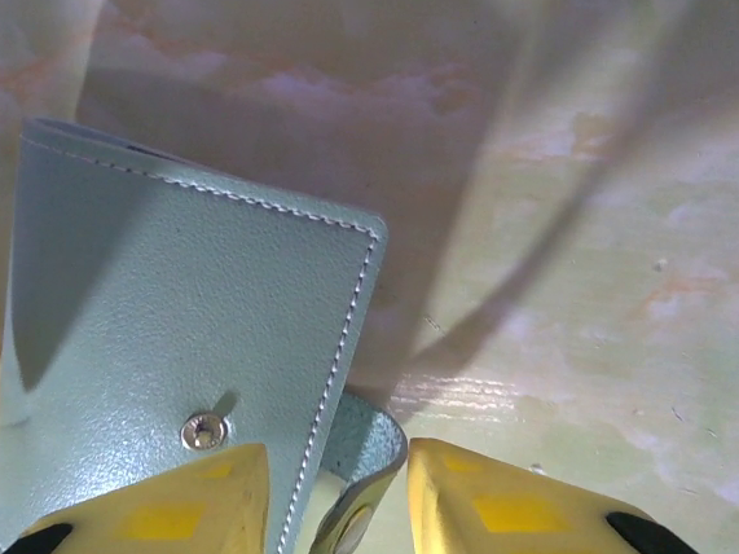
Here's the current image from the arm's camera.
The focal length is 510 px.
To get to the curled strap at (x=364, y=456), must the wallet at (x=183, y=307) move right or left in the picture?
A) left
B) right
-> B
In the camera frame, which vertical direction should the end effector take to avoid the wallet at (x=183, y=307): down or up?
A) down
B) up
-> A
Hey, in this wrist-cam shot, is the wallet at (x=183, y=307) down or up from the curled strap at (x=364, y=456)?
A) up
B) down
-> A
